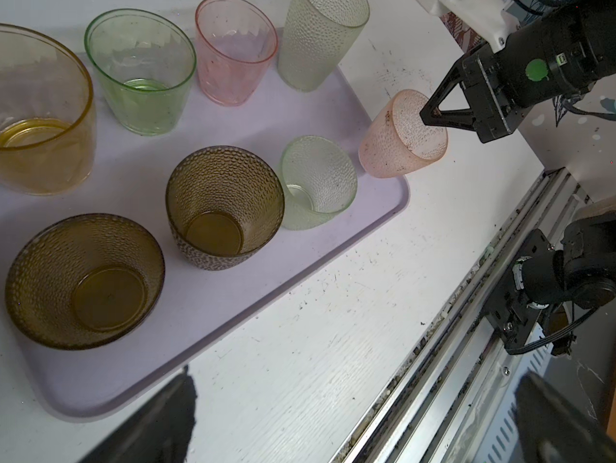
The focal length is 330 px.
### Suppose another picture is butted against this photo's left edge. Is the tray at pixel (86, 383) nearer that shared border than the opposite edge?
yes

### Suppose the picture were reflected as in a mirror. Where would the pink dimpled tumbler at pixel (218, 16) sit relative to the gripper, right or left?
right

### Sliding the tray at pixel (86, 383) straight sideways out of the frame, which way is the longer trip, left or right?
right

